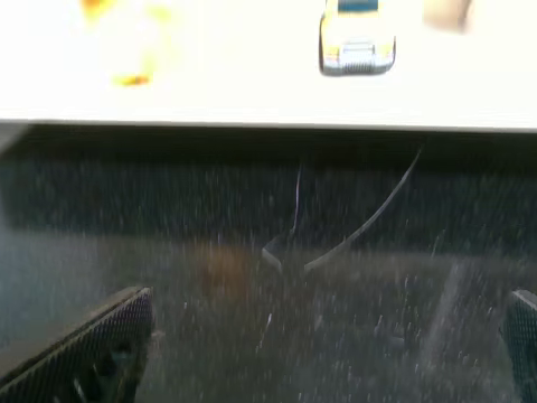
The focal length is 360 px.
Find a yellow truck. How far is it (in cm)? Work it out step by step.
Location: (357, 38)
Edge pixels: (320, 37), (395, 37)
Apparent size = 395 - 320 = 75 px
Actual size ≈ 5.9 cm
Distance from the camera = focal length * actual size / apparent size = 360 * 5.9 / 75 = 28.3 cm
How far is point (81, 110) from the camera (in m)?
0.297
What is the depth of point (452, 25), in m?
0.377
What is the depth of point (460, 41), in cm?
34.4
